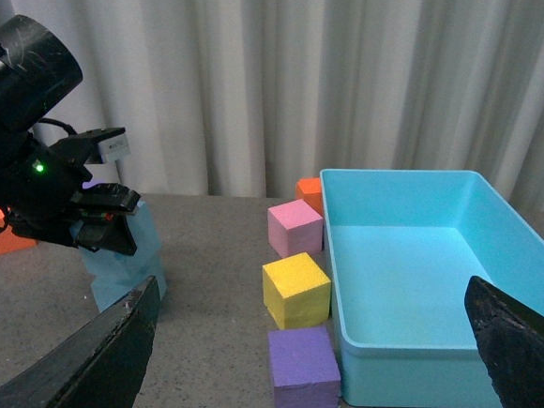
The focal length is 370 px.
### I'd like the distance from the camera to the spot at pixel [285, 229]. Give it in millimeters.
511 millimeters

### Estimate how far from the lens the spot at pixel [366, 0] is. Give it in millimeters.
585 millimeters

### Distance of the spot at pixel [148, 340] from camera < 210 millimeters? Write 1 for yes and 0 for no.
1

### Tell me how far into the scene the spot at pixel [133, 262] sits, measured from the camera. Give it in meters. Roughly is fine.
0.40 meters

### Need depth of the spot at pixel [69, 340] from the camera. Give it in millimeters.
74 millimeters

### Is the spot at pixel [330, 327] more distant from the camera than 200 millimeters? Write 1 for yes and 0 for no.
1

